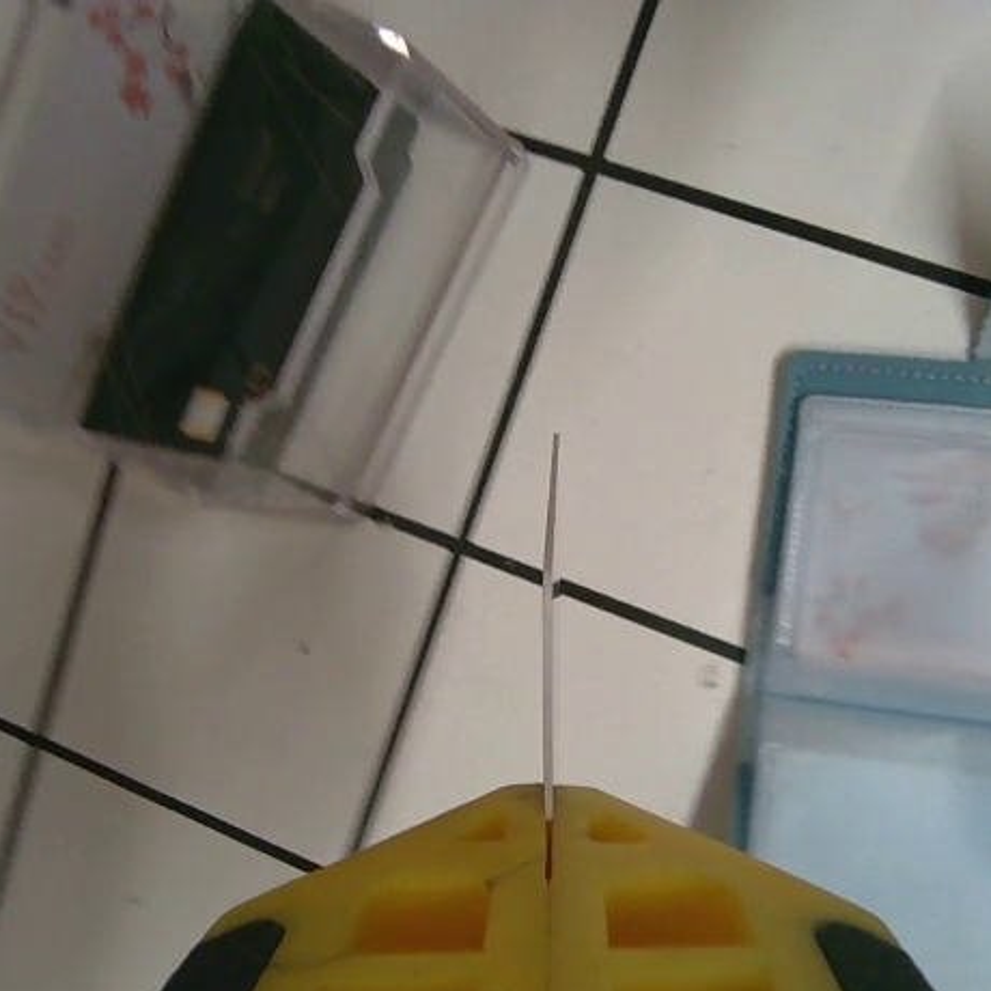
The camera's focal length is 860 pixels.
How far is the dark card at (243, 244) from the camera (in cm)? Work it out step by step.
Physical size ≈ 9.3 cm
Endpoints: (161, 447), (324, 46)
Apparent size = √((324 - 161)² + (447 - 46)²) = 433 px
Distance = focal length · physical size / apparent size = 860 · 9.3 / 433 = 18.5 cm
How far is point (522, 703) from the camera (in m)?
0.220
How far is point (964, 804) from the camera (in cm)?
19.4
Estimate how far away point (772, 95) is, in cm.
19.8
